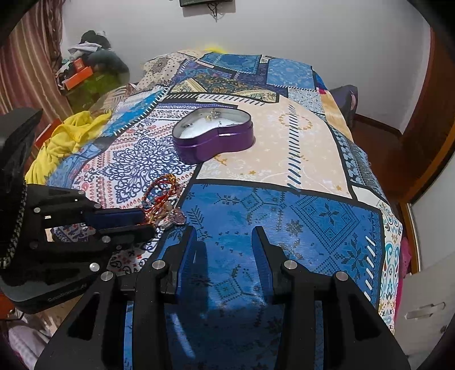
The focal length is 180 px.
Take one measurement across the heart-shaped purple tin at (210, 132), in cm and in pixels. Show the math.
True size ≈ 9.3 cm
Opposite edges: (173, 143), (251, 120)
Apparent size = sqrt((251 - 173)^2 + (143 - 120)^2) = 81 px
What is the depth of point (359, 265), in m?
0.097
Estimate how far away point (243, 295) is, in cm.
10.1
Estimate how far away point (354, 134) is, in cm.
115.1
